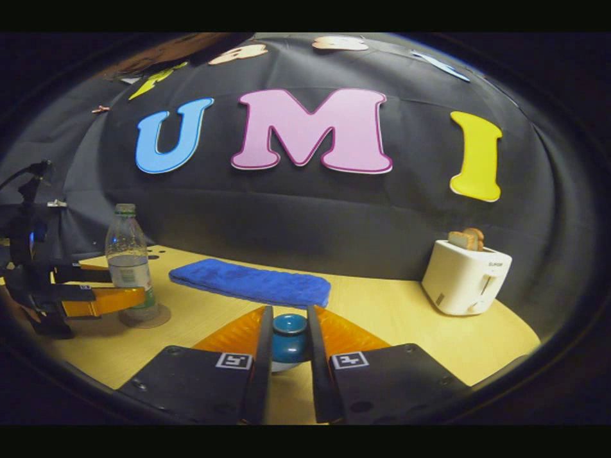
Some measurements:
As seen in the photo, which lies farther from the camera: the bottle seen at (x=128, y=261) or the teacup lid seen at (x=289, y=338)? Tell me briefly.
The bottle, by depth.
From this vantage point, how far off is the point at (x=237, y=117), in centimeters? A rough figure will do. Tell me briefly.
Its depth is about 41 cm.
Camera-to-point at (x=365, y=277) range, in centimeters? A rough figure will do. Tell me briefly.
Around 49 cm.
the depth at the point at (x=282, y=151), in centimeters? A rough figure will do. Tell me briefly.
The camera is 43 cm from the point at (x=282, y=151).
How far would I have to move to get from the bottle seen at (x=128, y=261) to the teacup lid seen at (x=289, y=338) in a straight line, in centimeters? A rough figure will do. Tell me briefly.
Straight line: 22 cm.
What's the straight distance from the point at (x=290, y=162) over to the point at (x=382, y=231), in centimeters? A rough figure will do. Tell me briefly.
approx 29 cm
